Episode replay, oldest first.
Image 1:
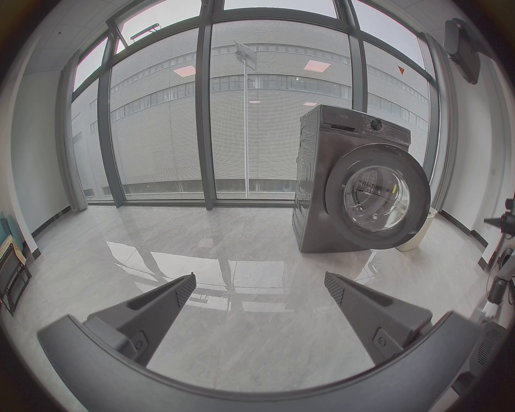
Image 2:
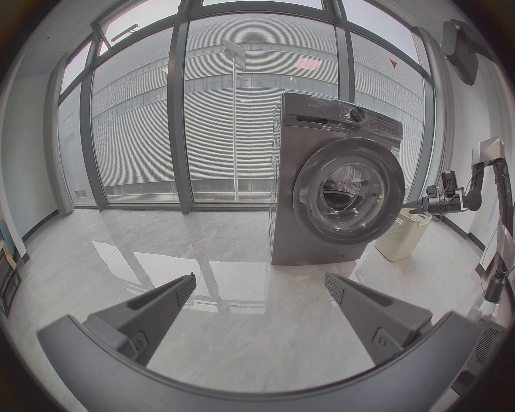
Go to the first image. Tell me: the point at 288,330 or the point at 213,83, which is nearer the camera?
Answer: The point at 288,330
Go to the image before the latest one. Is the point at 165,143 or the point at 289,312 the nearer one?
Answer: The point at 289,312
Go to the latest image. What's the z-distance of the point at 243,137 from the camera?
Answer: About 1.139 m
